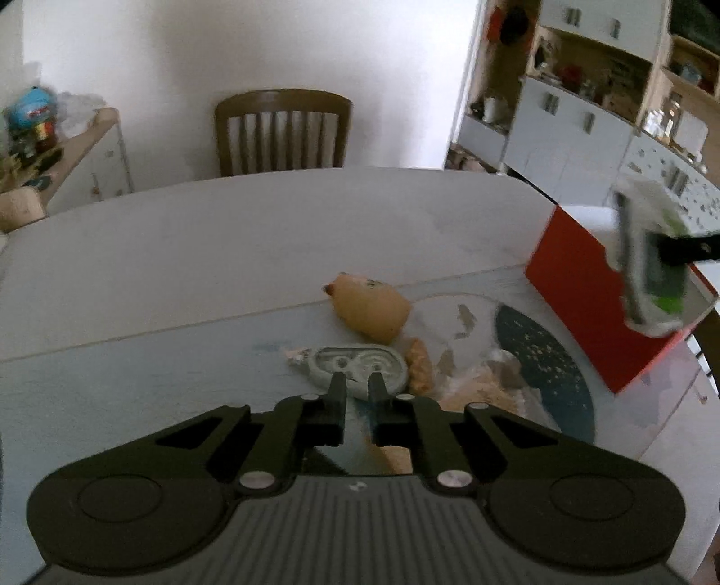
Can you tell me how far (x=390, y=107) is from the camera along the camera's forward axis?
1.14 meters

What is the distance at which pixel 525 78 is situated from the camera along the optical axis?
1944mm

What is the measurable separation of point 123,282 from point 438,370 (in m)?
0.35

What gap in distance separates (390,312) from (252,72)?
40.73 inches

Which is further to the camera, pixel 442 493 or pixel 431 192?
pixel 431 192

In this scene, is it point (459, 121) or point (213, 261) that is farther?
point (459, 121)

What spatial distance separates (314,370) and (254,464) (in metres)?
0.20

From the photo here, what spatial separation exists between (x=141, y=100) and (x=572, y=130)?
8.028 feet

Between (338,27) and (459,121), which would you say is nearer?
(338,27)

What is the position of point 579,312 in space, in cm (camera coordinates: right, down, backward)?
(26.2, 1.4, -33.0)

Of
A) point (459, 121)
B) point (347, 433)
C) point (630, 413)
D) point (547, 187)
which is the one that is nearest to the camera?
point (347, 433)

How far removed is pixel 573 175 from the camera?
1.86 metres

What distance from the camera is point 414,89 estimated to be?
1.11 meters

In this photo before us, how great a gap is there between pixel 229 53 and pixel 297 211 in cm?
81.8

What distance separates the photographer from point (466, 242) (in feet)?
1.48

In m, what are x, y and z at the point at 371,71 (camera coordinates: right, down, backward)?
(0.061, -0.826, -1.014)

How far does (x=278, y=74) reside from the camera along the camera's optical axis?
922 millimetres

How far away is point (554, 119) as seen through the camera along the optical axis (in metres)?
1.85

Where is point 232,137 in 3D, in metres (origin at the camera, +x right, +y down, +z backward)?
(-0.423, -0.562, -1.011)

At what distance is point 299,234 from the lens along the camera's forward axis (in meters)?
0.41

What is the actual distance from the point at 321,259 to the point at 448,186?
330 millimetres

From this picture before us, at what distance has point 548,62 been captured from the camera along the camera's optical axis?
183.0 centimetres

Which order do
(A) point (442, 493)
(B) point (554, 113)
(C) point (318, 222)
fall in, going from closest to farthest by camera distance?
(A) point (442, 493), (C) point (318, 222), (B) point (554, 113)
